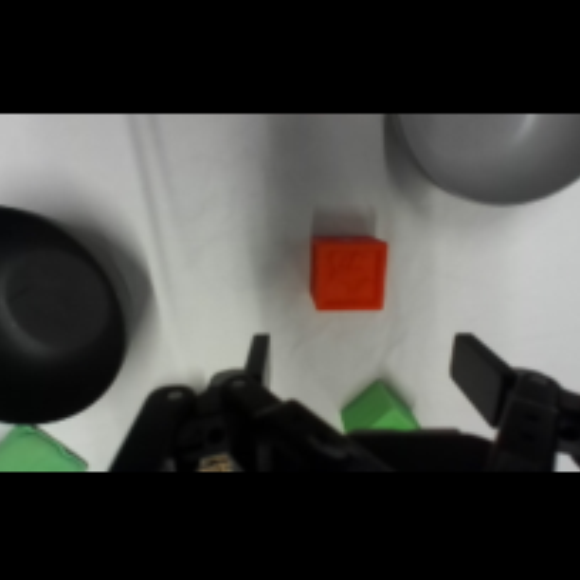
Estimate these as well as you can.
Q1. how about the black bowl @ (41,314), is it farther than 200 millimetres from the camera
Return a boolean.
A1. true

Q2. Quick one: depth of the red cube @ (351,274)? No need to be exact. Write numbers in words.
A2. two hundred seventy-one millimetres

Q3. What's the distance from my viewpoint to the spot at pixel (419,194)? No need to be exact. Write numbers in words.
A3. three hundred five millimetres

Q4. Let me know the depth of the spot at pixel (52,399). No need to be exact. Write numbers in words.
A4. three hundred five millimetres

